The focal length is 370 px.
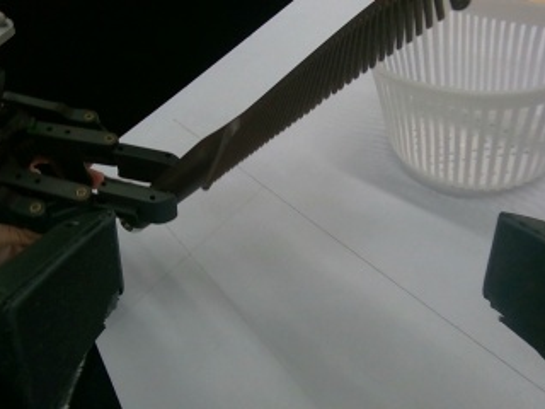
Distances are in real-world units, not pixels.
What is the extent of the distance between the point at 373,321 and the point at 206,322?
128mm

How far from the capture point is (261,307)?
0.915 ft

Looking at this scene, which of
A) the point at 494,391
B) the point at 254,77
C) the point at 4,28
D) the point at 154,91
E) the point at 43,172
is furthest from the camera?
the point at 154,91

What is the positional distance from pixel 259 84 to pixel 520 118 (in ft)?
1.031

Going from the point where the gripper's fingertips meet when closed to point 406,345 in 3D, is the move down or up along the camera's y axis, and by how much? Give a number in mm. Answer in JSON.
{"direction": "down", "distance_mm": 78}

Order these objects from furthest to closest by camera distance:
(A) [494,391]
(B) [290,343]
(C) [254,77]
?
(C) [254,77]
(B) [290,343]
(A) [494,391]

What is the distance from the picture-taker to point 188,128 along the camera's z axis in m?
0.462

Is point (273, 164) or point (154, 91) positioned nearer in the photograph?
point (273, 164)

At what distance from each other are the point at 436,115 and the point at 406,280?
0.109 metres

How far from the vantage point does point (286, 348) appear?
0.253m

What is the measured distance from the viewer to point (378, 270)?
262 mm

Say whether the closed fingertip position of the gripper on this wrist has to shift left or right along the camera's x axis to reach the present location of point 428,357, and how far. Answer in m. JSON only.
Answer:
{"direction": "right", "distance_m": 0.085}

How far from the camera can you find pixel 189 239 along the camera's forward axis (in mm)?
350

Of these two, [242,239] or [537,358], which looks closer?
[537,358]

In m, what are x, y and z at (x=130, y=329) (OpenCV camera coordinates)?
(-0.122, 0.107, 0.313)

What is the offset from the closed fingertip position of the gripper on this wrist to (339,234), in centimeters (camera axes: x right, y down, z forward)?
(4.6, 1.5, 17.9)

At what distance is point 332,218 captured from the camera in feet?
0.994

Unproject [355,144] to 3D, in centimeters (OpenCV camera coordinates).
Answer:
(7.6, -5.6, 34.3)

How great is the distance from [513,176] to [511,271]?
0.194 m

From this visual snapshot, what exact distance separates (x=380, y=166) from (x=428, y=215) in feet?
0.209

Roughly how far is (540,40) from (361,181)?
0.150m

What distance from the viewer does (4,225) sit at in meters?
0.214

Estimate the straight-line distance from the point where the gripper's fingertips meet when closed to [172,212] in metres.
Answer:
0.108

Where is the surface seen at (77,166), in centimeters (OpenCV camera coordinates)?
(-12.0, -2.4, 22.5)

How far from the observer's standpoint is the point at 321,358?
0.789 feet

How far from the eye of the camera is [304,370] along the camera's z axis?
240mm

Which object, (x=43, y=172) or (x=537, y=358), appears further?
(x=43, y=172)
